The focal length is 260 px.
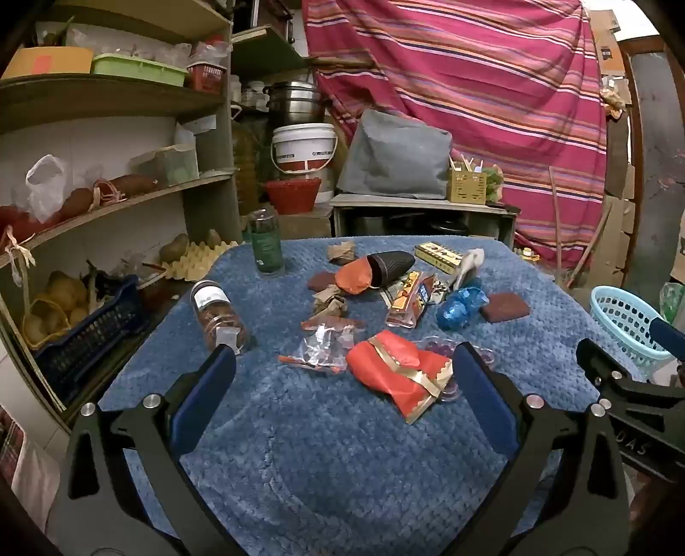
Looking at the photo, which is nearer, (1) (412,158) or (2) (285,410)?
(2) (285,410)

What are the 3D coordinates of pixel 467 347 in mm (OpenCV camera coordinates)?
(50, 30, 94)

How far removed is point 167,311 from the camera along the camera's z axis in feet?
1.858

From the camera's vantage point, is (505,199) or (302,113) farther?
(505,199)

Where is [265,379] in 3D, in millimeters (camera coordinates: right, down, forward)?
(-83, 115, 260)

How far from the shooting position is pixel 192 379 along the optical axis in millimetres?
75

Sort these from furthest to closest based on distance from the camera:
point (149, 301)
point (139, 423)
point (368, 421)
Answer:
point (149, 301)
point (368, 421)
point (139, 423)

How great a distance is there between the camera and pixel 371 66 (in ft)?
3.356

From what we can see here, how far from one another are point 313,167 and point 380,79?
59.2cm

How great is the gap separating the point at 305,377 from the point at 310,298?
175 millimetres

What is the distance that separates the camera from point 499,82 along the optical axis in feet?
3.004

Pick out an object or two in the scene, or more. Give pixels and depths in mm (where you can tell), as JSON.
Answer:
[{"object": "black cup", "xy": [391, 265], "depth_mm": 420}, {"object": "crumpled blue bag", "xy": [460, 306], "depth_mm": 310}, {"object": "striped cloth", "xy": [471, 85], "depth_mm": 977}, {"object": "spice jar", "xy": [218, 314], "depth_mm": 304}, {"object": "orange snack packet", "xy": [406, 303], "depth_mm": 333}, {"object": "clear plastic wrapper", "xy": [321, 350]}]

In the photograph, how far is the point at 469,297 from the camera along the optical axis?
1.034ft

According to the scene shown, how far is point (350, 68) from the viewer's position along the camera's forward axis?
1060mm

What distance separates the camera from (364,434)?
0.644 feet

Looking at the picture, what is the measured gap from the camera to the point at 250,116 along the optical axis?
41.84 inches

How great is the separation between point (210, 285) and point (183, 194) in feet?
2.479

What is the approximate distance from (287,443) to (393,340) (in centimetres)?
14.7
